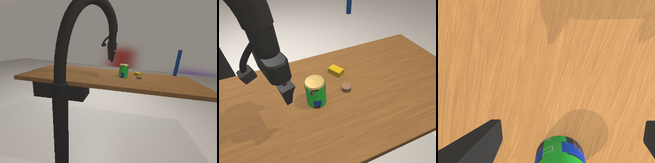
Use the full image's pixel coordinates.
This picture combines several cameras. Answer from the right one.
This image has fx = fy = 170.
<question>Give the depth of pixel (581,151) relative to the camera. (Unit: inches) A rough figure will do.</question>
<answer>Roughly 9 inches</answer>
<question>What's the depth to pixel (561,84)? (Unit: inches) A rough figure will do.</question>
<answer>Roughly 9 inches</answer>
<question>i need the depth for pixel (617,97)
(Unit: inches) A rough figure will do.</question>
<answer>Roughly 9 inches</answer>
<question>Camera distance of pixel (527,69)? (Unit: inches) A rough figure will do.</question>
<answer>Roughly 9 inches</answer>
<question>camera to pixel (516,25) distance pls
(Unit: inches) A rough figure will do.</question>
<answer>Roughly 9 inches</answer>
